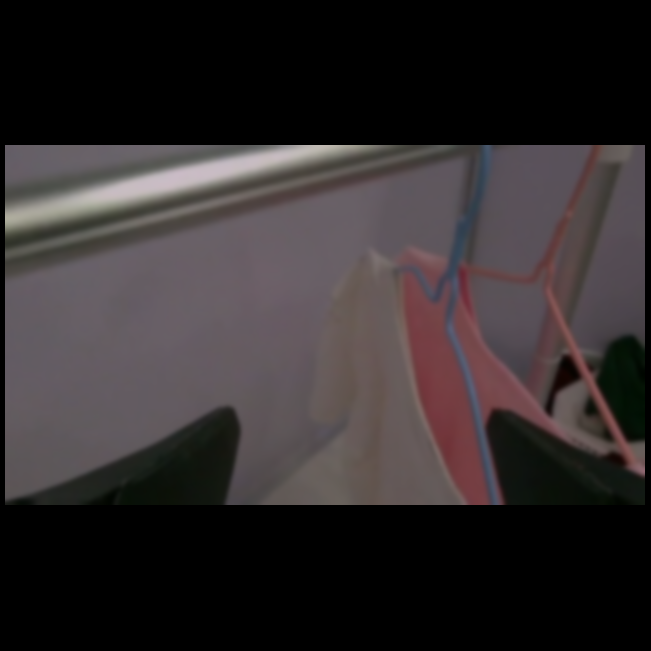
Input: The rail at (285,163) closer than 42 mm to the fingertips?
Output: No.
